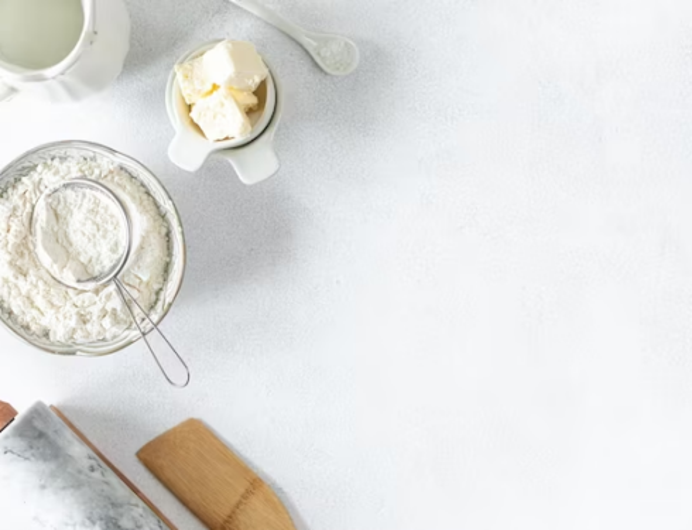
Operator: In three-dimensional space, how far apart are the white ceramic bowl at (233, 150) and the butter at (223, 88)?
Robot: 6 centimetres
Operator: Say the depth of the butter chunk at (235, 65).
Robot: 114 centimetres
Operator: I want to know how far the butter chunk at (235, 65) is from the spoon bowl at (332, 53).
Robot: 13 centimetres
Operator: Find the distance between the sieve handle at (164, 352) and the camera.
Robot: 126 centimetres
Operator: Does the white ceramic bowl at (233, 150) fall at a range of less than 50 centimetres from the camera?
Robot: no
Operator: What is the depth value of the spoon bowl at (332, 53)?
Robot: 124 centimetres
Operator: Please estimate how far the surface at (605, 19) lies from the sieve handle at (164, 352).
Robot: 46 centimetres
